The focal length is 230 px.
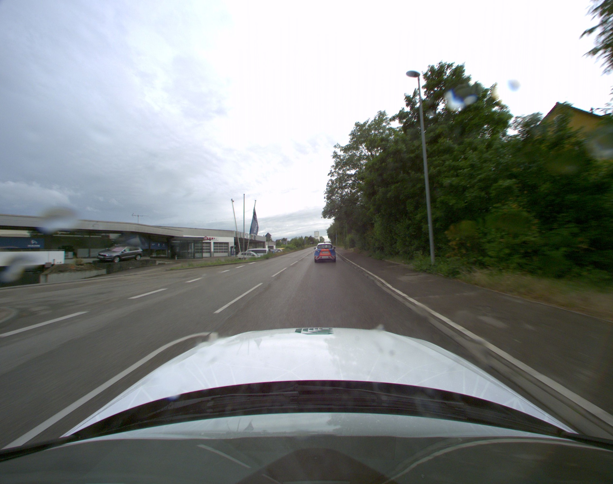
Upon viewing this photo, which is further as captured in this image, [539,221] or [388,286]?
[539,221]

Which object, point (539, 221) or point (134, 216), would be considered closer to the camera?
point (539, 221)

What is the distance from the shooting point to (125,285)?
9.88 m

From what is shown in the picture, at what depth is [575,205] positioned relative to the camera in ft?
24.0

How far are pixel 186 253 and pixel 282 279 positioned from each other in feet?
129

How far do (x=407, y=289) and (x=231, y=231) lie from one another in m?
47.8

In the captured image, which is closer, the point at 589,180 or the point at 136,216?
the point at 589,180

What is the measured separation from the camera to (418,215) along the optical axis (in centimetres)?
1080

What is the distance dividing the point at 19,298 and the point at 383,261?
56.1 ft

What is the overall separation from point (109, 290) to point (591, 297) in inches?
549

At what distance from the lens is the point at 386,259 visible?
51.1ft

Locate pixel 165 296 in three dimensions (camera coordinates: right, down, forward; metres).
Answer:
(-4.50, 1.72, 7.09)

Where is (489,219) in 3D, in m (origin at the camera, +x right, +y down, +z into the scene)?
(6.00, -0.69, 7.70)

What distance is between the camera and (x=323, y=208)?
82.5ft

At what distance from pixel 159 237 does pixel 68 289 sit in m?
29.1

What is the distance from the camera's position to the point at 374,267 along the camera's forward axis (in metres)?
12.2

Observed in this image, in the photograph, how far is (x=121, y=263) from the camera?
24.2 meters

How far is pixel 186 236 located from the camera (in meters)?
42.8

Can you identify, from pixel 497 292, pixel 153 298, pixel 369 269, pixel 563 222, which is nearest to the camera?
pixel 497 292

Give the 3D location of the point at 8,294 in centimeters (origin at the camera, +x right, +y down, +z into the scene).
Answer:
(-1266, 223, 960)

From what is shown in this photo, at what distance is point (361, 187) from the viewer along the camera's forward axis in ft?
47.4

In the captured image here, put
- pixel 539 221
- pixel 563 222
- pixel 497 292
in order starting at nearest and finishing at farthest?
pixel 497 292, pixel 563 222, pixel 539 221

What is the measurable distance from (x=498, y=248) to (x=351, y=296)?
4814mm
